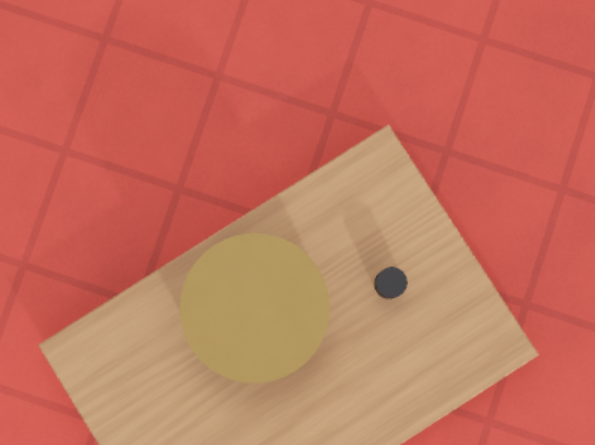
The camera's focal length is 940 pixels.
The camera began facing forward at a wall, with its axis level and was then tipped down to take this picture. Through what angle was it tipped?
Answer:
Approximately 83°.
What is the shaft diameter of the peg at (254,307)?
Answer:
Approximately 0.039 m.
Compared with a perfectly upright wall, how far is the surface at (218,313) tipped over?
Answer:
Approximately 90°.
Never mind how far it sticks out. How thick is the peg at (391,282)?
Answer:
Approximately 0.008 m.
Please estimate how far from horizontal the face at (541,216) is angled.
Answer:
Approximately 0°.
